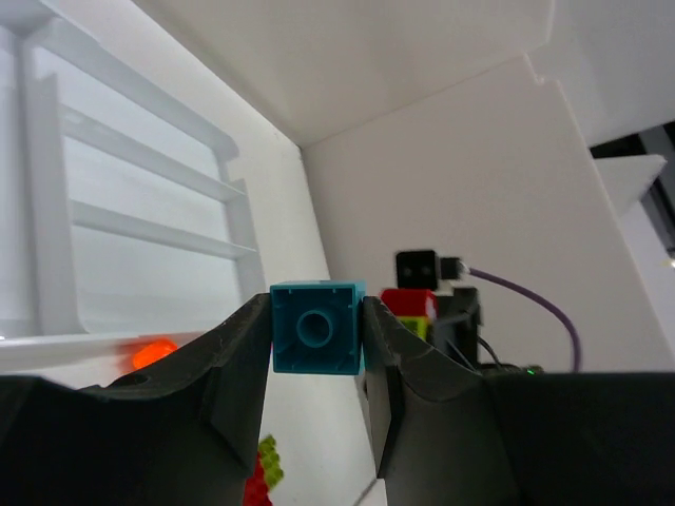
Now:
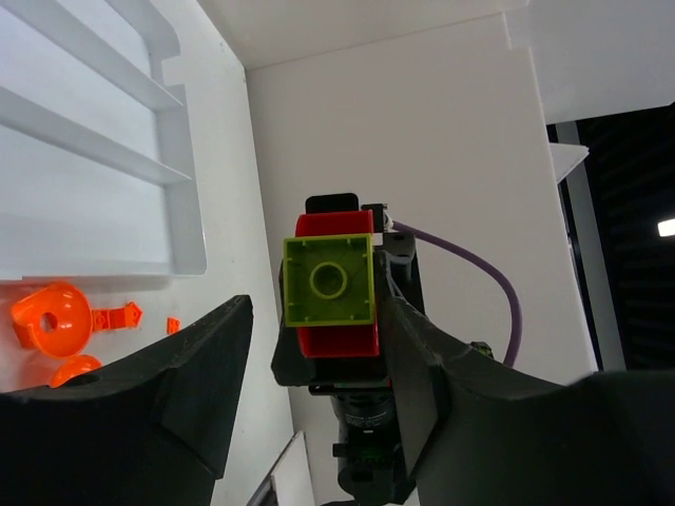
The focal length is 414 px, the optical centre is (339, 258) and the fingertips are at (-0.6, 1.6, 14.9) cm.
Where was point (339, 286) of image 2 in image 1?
[326, 334]
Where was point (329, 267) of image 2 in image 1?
[315, 315]
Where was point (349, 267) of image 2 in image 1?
[335, 315]
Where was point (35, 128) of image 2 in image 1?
[139, 233]
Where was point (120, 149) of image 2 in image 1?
[198, 237]
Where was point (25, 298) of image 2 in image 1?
[140, 352]
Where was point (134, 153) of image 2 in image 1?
[209, 239]
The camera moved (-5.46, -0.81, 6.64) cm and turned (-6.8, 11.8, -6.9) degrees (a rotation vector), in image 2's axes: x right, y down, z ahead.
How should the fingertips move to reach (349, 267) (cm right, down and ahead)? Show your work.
Same point in image 1: (335, 315)
Lens distortion: small
Corrected for the turn = (335, 315) rotated by (6.8, -11.8, 6.9) degrees = (245, 260)
Disparity in x = 245 - 349 = -104 px
Pixels from centre = 245 - 339 = -94 px
Depth = (focal length × move right - pixels from centre × move ahead) / disparity = (414 × (-5.46) - (-94) × 6.64) / (-104) = (-2260.44 - (-624.16)) / (-104) = -1636.28 / (-104) = 15.7 cm
Right of the camera = (x - centre x) × depth / focal length = (349 - 339) × 15.7 / 414 = 0.4 cm
Down from the camera = (y - centre y) × depth / focal length = (267 - 258) × 15.7 / 414 = 0.3 cm
Offset = (right, down, depth) - fingertips = (0.4, 0.3, 15.7) - (-0.6, 1.6, 14.9) = (1.0, -1.3, 0.8) cm
Between the fingers? no
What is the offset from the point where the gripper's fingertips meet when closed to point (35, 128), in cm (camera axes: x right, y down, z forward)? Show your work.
Same point in image 1: (139, 233)
Lens distortion: small, but the shift is too small to rely on once the turn is undone
Estimated depth ≈ 26.1 cm
Right of the camera ≈ -19.5 cm
Down from the camera ≈ -8.4 cm
Offset = (right, down, depth) - fingertips = (-19.5, -8.4, 26.1) - (-0.6, 1.6, 14.9) = (-18.9, -10.0, 11.2) cm
Between the fingers? no
